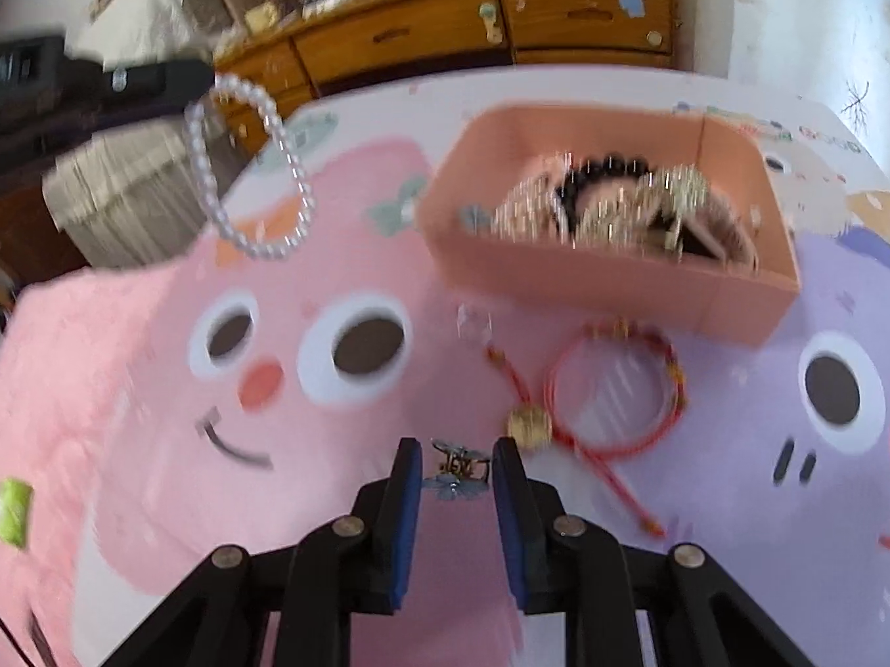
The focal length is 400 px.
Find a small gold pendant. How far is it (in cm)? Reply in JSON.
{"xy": [529, 424], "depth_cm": 16.3}
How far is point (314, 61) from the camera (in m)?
0.742
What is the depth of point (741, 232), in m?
0.169
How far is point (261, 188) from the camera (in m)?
0.340
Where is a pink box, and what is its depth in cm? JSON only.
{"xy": [737, 305], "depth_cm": 13.9}
